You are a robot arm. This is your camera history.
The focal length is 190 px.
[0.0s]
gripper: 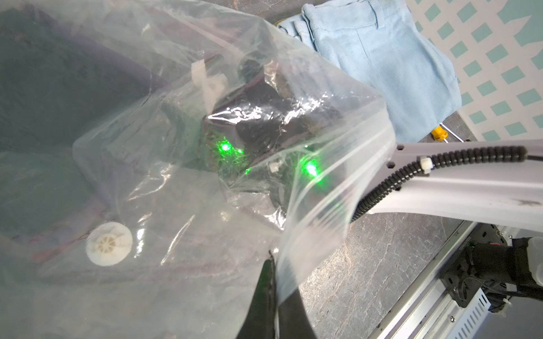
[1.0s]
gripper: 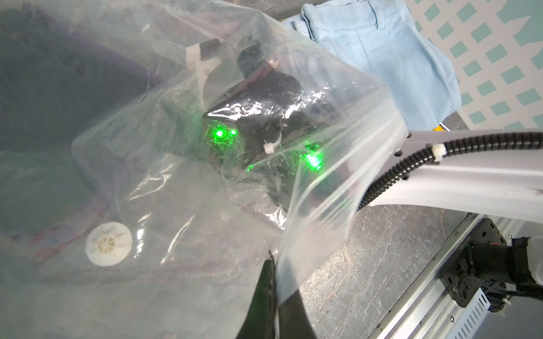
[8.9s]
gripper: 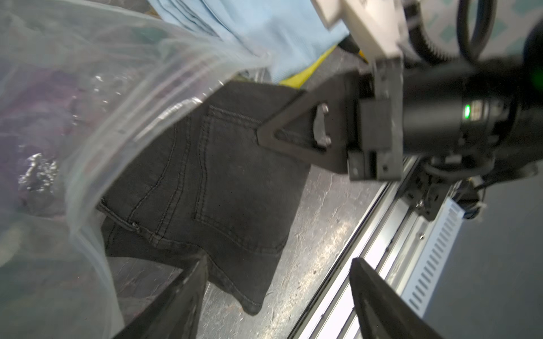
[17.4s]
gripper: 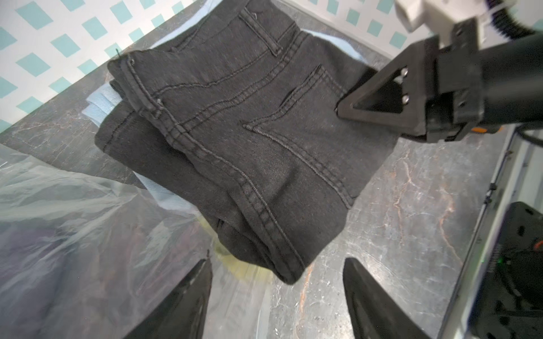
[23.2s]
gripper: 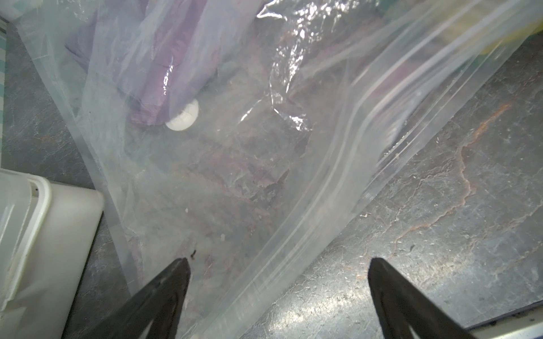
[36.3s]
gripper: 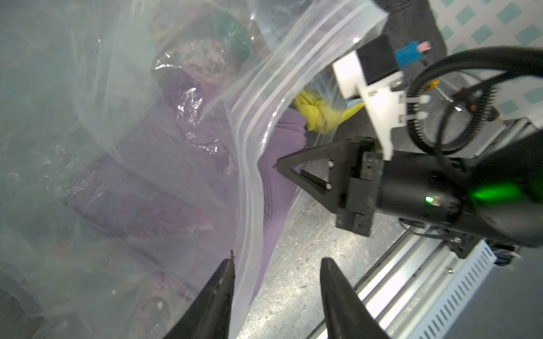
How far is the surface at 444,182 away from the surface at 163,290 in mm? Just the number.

324

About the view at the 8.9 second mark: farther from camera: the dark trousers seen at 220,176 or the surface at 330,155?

dark trousers seen at 220,176

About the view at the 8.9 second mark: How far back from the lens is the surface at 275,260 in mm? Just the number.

187

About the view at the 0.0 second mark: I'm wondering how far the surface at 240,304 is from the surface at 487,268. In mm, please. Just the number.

476

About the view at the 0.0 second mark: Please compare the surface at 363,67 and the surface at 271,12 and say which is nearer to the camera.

surface at 363,67

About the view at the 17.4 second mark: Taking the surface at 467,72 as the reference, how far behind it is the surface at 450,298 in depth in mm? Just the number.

121

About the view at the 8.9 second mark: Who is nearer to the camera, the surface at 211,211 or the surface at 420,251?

surface at 211,211

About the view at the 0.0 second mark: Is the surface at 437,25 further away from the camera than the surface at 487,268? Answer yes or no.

Yes.

